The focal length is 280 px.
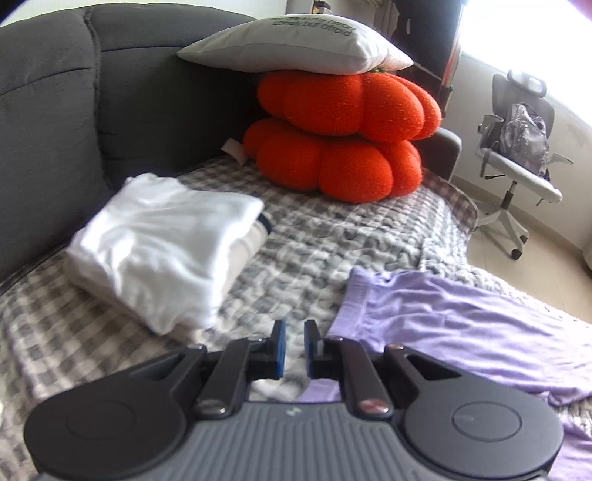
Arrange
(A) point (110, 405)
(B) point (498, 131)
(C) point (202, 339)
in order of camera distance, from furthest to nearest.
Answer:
1. (B) point (498, 131)
2. (C) point (202, 339)
3. (A) point (110, 405)

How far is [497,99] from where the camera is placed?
107.8 centimetres

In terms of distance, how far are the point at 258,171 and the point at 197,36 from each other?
0.36 metres

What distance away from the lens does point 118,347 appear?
0.21 metres

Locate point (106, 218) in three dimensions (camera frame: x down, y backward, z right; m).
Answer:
(-0.046, -0.253, -0.206)

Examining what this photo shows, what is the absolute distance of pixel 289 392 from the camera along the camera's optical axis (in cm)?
20.4

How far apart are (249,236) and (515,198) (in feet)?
7.26

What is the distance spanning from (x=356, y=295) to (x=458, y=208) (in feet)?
1.65

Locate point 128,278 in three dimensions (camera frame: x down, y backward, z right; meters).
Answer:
(0.015, -0.213, -0.145)

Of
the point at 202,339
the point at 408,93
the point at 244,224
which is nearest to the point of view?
the point at 202,339

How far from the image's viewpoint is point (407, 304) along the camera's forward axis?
267 mm

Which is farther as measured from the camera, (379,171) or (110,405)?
(379,171)

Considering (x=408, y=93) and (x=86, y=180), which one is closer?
(x=86, y=180)

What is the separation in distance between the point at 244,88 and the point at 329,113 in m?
0.25

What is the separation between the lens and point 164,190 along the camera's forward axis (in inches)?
11.67

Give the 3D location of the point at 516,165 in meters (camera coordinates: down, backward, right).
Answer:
(-0.472, -0.978, 1.110)

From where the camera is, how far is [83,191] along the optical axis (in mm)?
322

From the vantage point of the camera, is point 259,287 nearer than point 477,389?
No

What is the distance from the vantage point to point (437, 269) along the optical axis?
1.026 ft

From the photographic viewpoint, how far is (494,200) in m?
1.65

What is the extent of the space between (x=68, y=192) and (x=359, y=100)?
1.507ft

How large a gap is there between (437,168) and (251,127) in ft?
1.50

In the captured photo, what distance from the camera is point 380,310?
10.31 inches
